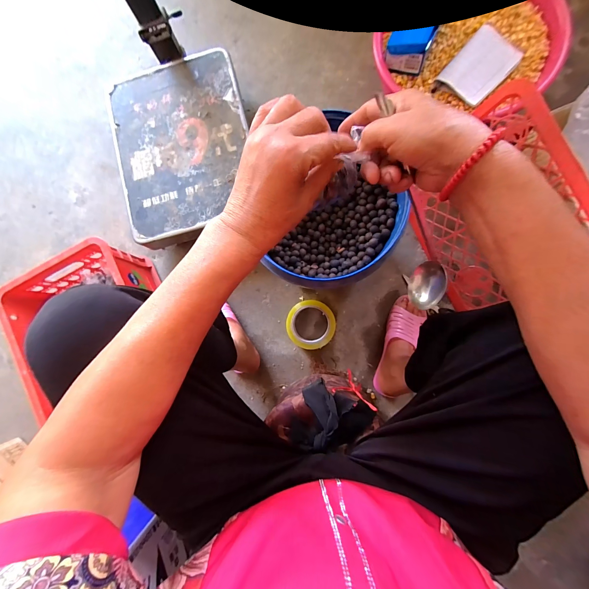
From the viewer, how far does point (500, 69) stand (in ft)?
1.67

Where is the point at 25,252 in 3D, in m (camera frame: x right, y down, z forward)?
(-0.739, -0.116, 0.710)

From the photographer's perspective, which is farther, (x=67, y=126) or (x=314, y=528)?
(x=67, y=126)

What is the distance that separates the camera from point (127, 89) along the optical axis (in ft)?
2.00

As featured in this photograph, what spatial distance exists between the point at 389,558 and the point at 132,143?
0.81 m

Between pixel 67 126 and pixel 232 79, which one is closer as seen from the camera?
pixel 232 79

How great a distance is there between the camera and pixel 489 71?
51.1 centimetres

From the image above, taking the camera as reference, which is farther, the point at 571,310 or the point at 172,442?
the point at 172,442

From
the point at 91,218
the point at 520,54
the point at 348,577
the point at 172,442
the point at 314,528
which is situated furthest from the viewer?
the point at 91,218

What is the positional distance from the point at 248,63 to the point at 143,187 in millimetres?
452

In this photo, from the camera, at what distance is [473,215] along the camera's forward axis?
19.5 centimetres

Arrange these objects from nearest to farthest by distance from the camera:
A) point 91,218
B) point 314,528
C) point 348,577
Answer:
1. point 348,577
2. point 314,528
3. point 91,218

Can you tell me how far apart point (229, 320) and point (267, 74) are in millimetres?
662

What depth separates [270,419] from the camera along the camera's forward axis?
44.7 centimetres

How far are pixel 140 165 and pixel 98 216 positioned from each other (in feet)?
0.75

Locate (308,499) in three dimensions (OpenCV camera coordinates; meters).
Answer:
(0.012, 0.181, 0.228)

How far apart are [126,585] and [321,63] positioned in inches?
37.89

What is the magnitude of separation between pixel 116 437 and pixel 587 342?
0.31m

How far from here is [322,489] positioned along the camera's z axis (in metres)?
0.24

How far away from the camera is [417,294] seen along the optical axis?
0.31 m

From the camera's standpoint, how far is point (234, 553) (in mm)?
192

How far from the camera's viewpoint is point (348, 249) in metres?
0.46

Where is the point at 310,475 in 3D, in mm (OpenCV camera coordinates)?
(19, 204, 290)
